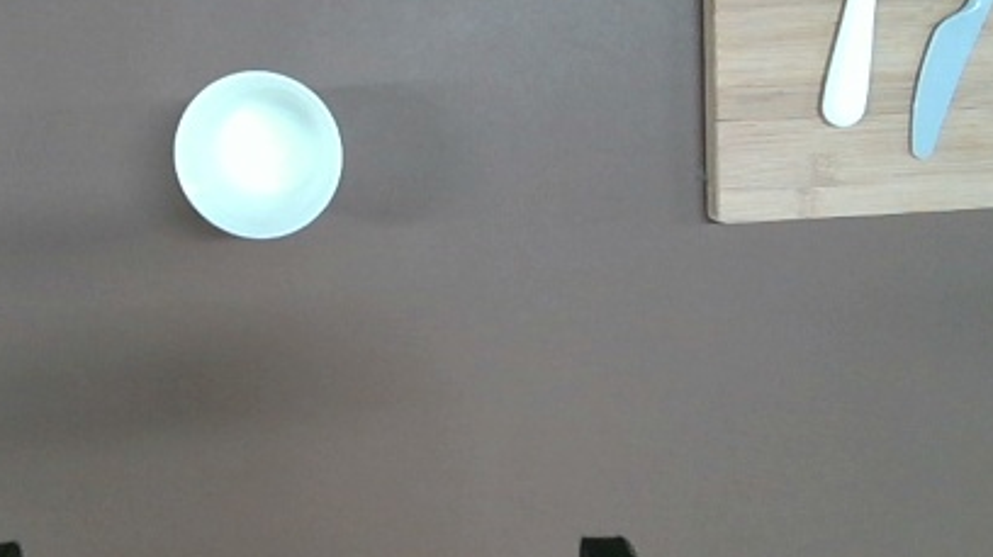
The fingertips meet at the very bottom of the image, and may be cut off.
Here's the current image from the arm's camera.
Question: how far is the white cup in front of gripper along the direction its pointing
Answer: 295 mm

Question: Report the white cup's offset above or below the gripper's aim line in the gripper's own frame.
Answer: 58 mm up

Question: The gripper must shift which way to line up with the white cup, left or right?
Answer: left

